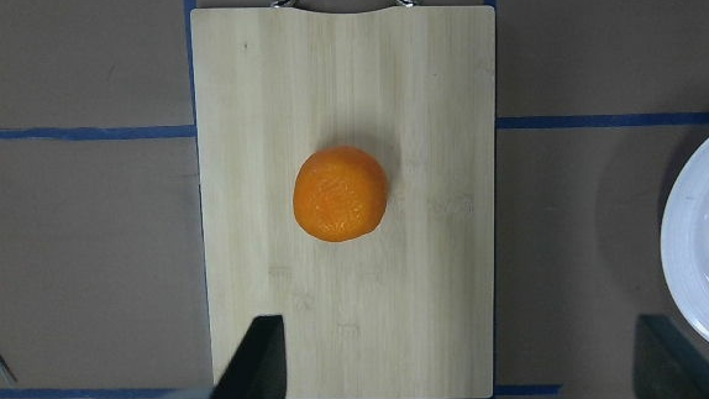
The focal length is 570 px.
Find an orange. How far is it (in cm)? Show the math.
Location: (341, 180)
Edges: (340, 146), (340, 241)
Apparent size = 241 − 146 = 95 px
Real size ≈ 6.8 cm
Depth = focal length × real size ÷ apparent size = 570 × 6.8 ÷ 95 = 40.8 cm
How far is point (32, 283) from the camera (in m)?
0.492
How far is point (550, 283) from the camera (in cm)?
47.0
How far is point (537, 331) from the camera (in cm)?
47.8
